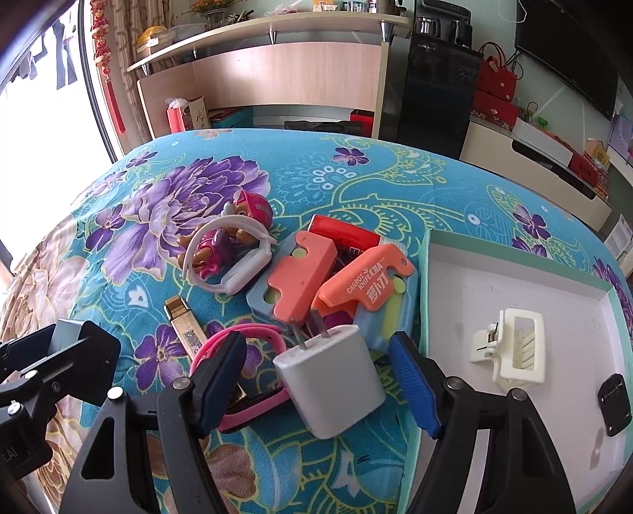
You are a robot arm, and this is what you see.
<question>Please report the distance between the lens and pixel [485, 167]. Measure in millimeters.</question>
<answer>947 millimeters</answer>
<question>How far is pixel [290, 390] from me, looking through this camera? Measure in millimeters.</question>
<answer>93 millimeters</answer>
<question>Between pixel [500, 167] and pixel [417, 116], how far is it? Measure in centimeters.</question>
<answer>52.3 centimeters</answer>
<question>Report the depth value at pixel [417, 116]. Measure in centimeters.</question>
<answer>88.2 centimeters</answer>
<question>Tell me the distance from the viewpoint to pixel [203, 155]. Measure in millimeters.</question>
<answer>297 millimeters</answer>
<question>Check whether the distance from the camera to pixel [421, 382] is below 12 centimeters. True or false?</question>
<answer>True</answer>
